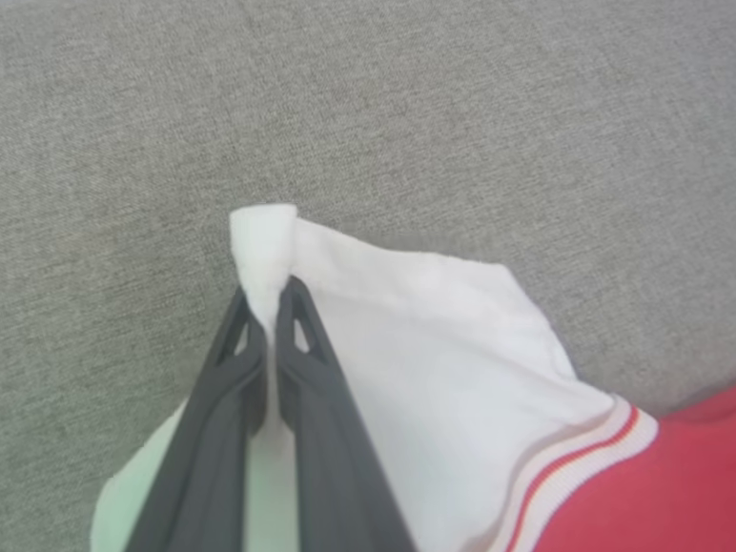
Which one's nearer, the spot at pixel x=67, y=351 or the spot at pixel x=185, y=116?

spot at pixel x=67, y=351

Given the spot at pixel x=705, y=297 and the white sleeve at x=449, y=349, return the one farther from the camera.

spot at pixel x=705, y=297

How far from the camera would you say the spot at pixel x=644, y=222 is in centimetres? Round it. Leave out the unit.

19

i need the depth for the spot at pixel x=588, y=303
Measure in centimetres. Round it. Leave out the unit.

18

